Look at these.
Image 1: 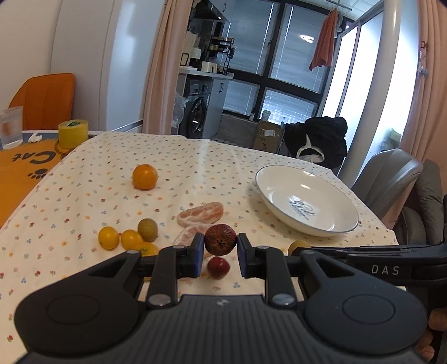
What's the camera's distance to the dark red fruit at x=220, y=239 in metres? ~0.138 metres
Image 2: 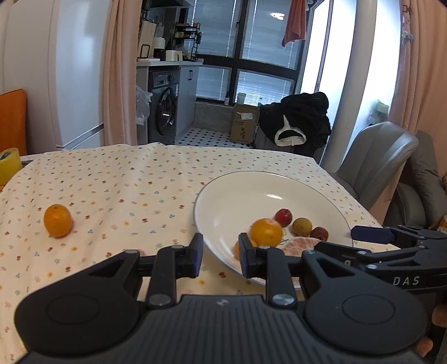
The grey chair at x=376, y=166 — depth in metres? ~0.853 metres
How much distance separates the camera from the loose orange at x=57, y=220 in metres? ~0.193 metres
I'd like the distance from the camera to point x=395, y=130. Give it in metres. ~0.802 metres
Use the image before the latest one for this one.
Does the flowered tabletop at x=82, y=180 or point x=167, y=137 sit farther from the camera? point x=167, y=137
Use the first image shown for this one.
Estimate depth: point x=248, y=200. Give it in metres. ~0.358 metres
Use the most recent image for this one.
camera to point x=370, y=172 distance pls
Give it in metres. ~0.904 metres
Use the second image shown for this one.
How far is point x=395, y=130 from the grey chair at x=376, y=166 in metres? ~0.233 metres
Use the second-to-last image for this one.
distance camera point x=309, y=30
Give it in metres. ~2.083 metres
